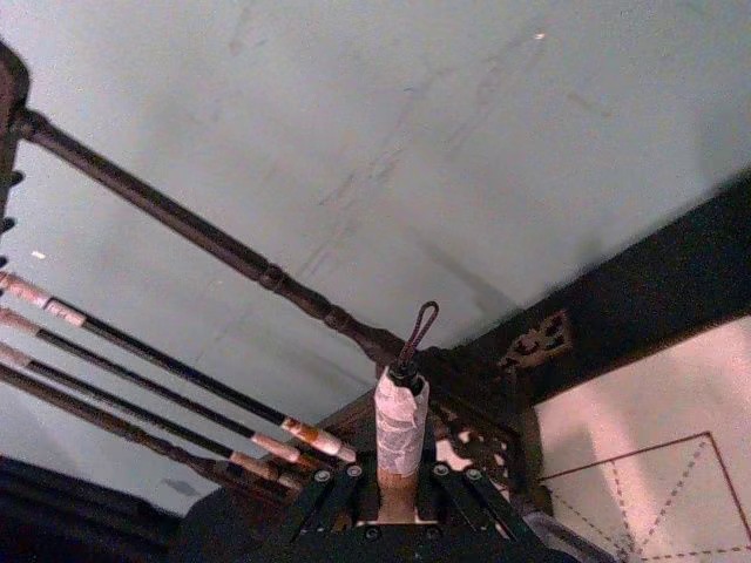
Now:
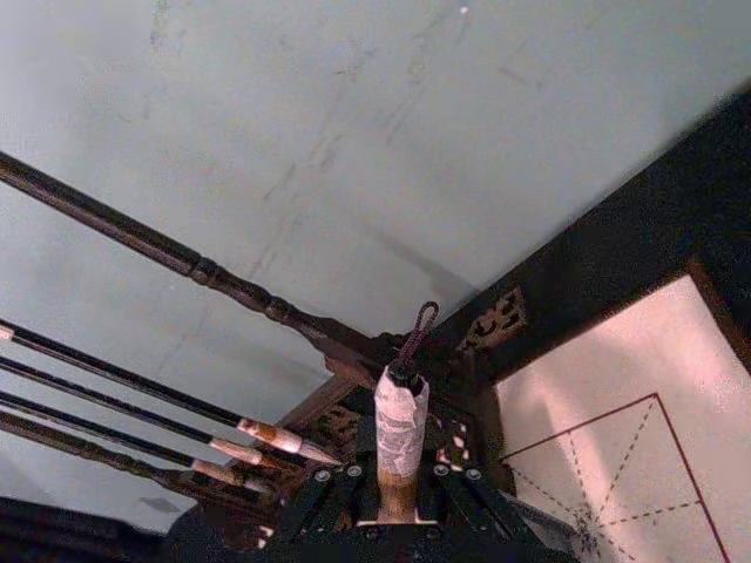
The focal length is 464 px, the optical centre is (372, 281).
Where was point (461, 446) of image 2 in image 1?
[502, 464]
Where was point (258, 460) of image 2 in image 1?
[296, 458]
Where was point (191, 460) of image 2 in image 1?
[231, 452]
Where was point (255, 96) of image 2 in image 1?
[323, 107]
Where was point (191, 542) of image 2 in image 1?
[211, 527]
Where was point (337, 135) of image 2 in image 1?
[399, 148]
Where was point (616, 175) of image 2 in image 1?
[675, 206]
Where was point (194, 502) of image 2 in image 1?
[216, 488]
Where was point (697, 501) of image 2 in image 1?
[748, 546]
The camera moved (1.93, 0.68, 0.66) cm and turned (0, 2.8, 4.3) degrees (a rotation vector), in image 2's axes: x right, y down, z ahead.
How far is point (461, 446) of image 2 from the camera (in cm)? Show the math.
Same point in image 1: (502, 464)
Lens distortion: small
Without the rotation = (502, 464) rotated by (0, -2.8, -4.3) degrees = (491, 452)
Shift in x = 491 − 461 = 30 px
Pixels from centre = 491 − 372 = 119 px
Depth = (focal length × move right − pixels from centre × move ahead) / shift = (464 × 1.93 − 119 × 0.66) / 30 = (895.52 − 78.54) / 30 = 816.98 / 30 = 27.2 cm
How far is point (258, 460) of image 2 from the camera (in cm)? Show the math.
Same point in image 1: (296, 458)
Lens distortion: small
Without the rotation = (296, 458) rotated by (0, -2.8, -4.3) degrees = (286, 466)
Shift in x = 286 − 258 = 28 px
Pixels from centre = 286 − 372 = -86 px
Depth = (focal length × move right − pixels from centre × move ahead) / shift = (464 × 1.93 − (-86) × 0.66) / 28 = (895.52 − (-56.76)) / 28 = 952.28 / 28 = 34.0 cm
